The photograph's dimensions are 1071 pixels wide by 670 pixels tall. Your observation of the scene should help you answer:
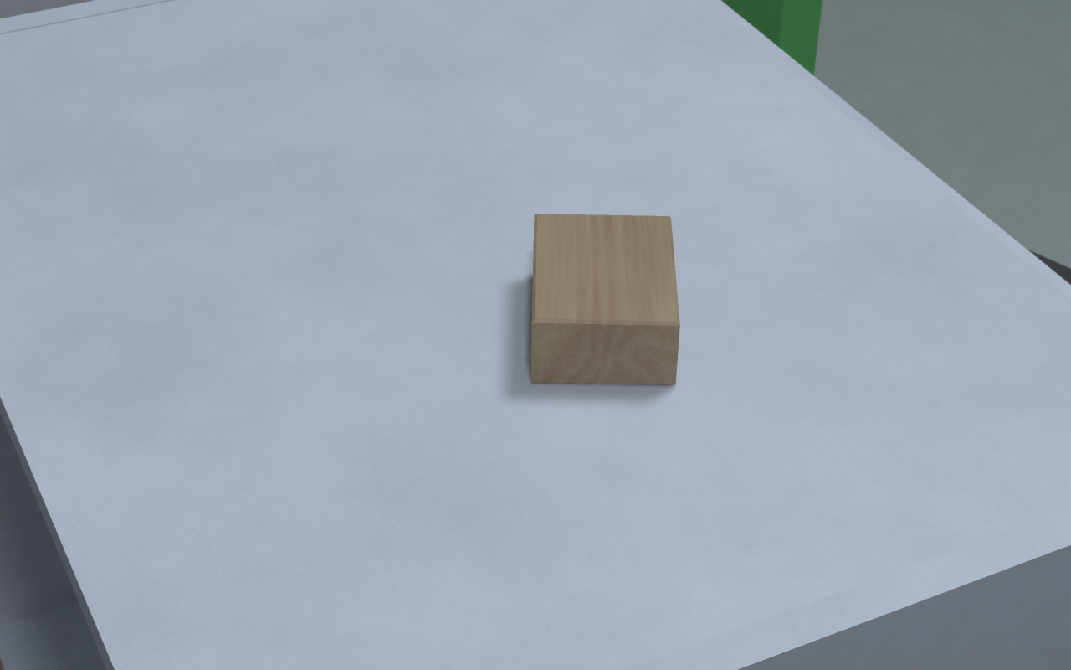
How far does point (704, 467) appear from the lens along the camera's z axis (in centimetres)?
41.3

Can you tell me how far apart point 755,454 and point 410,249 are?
0.113 m

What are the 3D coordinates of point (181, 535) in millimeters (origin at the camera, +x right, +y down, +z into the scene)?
(-74, 42, 393)

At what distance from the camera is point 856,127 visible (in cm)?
53.1

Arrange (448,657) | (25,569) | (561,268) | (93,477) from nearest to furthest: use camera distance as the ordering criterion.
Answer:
(448,657), (93,477), (561,268), (25,569)

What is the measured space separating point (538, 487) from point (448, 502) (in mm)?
20

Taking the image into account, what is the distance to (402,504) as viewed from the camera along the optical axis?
40.2 centimetres

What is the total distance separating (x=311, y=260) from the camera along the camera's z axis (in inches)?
18.69

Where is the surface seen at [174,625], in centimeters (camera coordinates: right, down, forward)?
(-7.2, 5.8, 37.2)

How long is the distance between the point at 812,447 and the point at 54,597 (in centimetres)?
38.0

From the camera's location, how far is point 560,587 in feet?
1.254

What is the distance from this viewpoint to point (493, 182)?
1.658 ft

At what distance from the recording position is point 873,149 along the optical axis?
1.711 feet

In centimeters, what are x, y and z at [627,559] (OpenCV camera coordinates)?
(1.9, 4.7, 38.9)

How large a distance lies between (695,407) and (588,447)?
2.9cm

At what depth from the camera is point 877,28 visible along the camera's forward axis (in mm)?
2692

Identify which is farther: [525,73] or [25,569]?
[25,569]

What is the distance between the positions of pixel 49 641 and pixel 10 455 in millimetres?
80

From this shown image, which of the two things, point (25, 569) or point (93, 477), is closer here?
point (93, 477)

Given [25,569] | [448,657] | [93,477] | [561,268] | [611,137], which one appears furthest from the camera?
[25,569]

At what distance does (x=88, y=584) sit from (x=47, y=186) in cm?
15.5

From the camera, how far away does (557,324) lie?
16.72 inches
